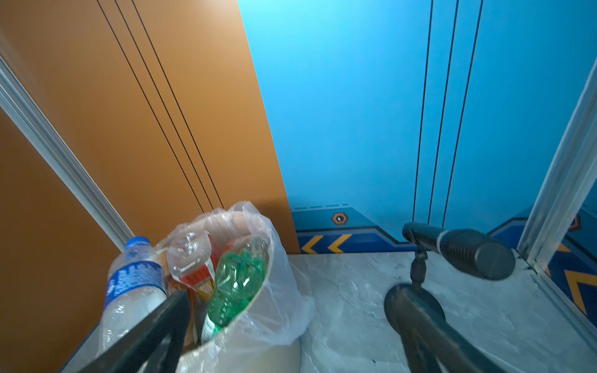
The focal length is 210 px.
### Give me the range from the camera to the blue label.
9.1in

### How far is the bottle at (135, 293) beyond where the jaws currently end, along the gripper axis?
3.2in

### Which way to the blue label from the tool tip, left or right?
left

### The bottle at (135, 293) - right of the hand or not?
no

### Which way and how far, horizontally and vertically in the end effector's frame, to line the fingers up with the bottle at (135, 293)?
6.1in to the left / 4.1in down

